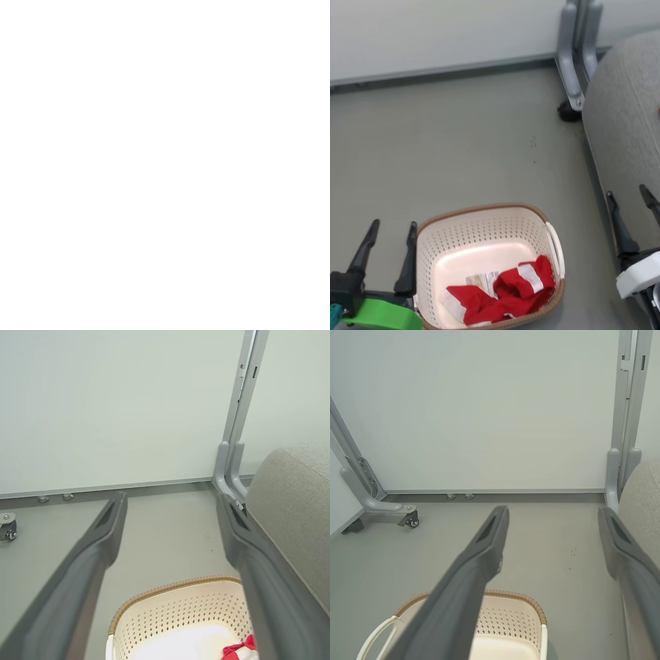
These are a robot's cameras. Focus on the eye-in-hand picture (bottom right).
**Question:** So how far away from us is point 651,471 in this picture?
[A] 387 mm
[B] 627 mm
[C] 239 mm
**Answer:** [A] 387 mm

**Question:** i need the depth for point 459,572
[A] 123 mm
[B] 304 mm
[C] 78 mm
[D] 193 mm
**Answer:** [C] 78 mm

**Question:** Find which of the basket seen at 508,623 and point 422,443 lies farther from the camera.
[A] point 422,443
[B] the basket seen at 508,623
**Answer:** [A] point 422,443

